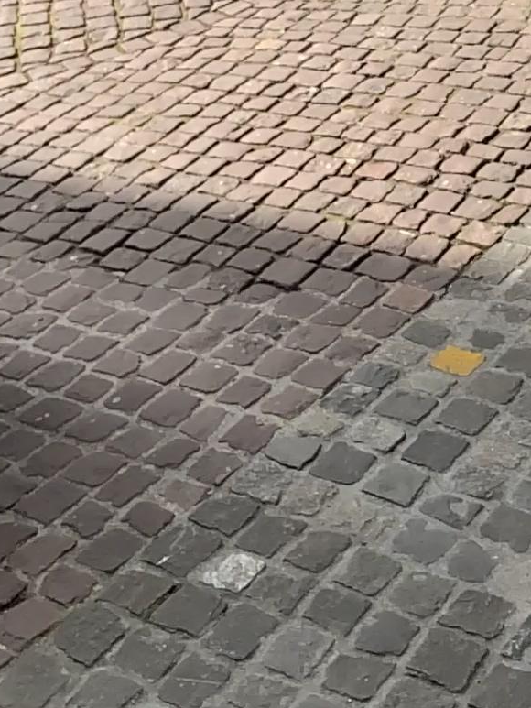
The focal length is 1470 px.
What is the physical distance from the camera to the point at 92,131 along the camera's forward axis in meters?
4.21

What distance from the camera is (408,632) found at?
7.59 ft

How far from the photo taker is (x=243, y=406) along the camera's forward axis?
293 cm

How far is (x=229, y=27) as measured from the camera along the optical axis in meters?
4.84

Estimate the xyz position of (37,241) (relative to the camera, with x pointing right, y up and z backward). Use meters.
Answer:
(-0.56, 0.28, -3.66)

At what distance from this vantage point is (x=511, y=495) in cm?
258

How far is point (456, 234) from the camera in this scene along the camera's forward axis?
11.3 ft

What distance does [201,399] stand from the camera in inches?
117

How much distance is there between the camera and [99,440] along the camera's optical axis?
288 cm

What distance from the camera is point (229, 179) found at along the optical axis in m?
3.85
